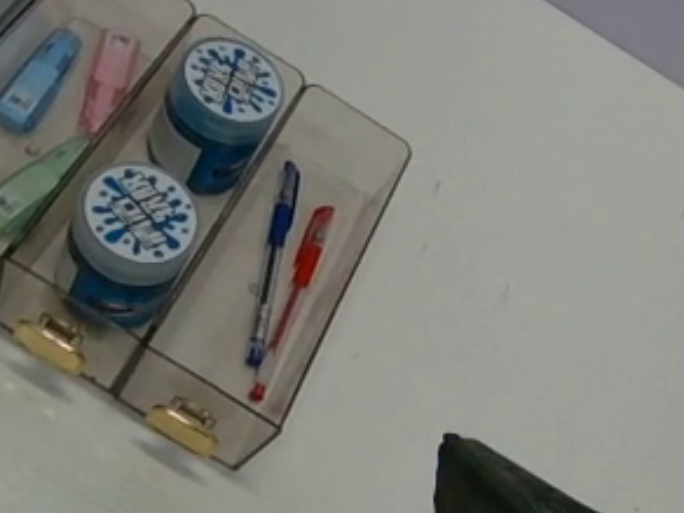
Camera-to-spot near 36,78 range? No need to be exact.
22 in.
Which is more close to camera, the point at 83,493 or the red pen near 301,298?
The point at 83,493.
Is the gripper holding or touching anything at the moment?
No, nothing
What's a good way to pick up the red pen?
Grip it gently around the middle
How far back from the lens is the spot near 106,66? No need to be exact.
23 in.
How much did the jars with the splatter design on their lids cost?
I can't tell the price of the jars from this photo.
